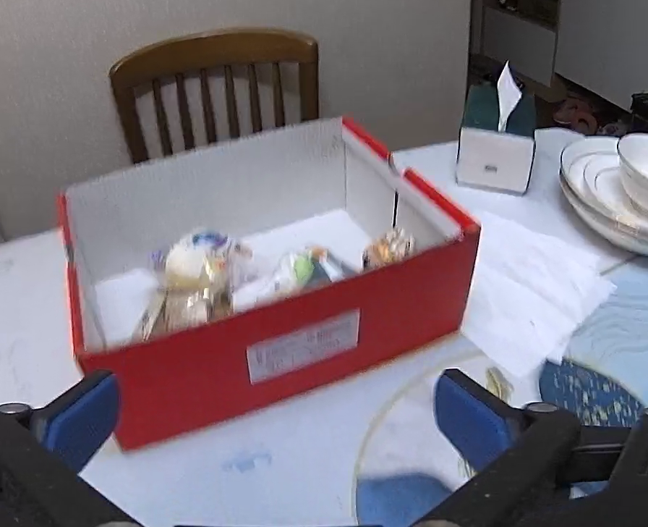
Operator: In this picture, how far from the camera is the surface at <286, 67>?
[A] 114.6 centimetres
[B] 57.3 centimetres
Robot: [A]
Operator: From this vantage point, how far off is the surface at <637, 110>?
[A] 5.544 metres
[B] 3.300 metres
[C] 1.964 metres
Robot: [C]
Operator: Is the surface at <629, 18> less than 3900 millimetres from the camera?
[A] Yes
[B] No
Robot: [A]
